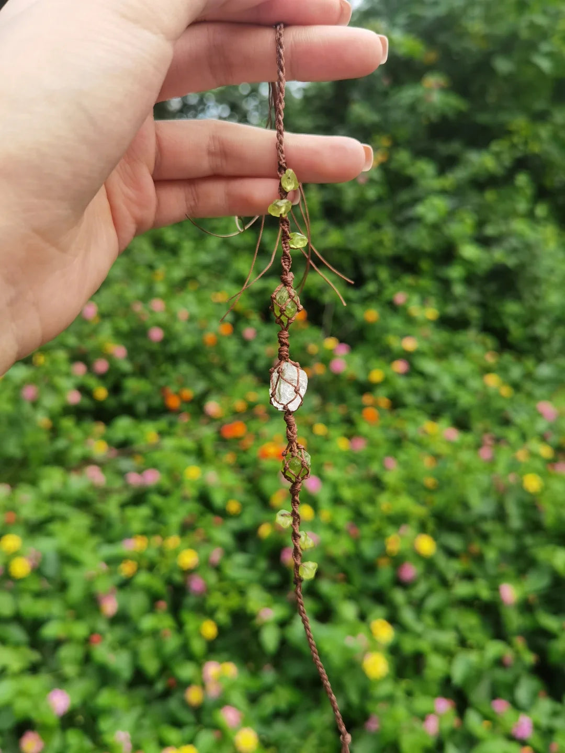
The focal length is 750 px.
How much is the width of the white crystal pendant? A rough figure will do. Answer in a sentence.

Edge to edge, the white crystal pendant spans 1cm.

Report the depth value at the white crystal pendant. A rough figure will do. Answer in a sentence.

From where the picture was taken, the white crystal pendant is about 24cm away.

